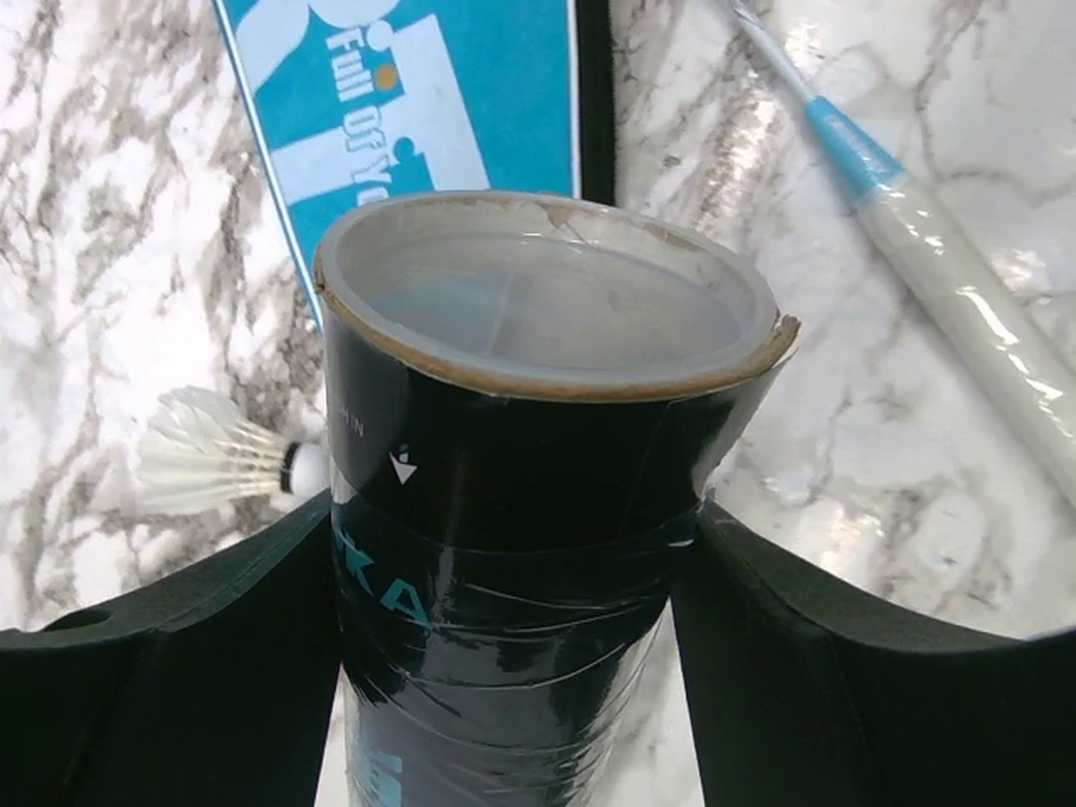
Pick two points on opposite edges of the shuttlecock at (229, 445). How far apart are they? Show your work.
Actual size ≈ 5.0 cm
Edge pixels: (225, 397), (235, 499)
Apparent size = √((235 - 225)² + (499 - 397)²) = 102 px
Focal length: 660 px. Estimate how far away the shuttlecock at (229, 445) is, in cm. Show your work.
Depth = focal length · actual size / apparent size = 660 · 5.0 / 102 = 32.4 cm
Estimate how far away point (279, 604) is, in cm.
9.7
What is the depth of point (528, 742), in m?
0.108
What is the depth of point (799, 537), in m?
0.290
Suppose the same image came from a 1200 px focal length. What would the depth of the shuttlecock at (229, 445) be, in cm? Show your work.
Depth = focal length · actual size / apparent size = 1200 · 5.0 / 102 = 58.8 cm
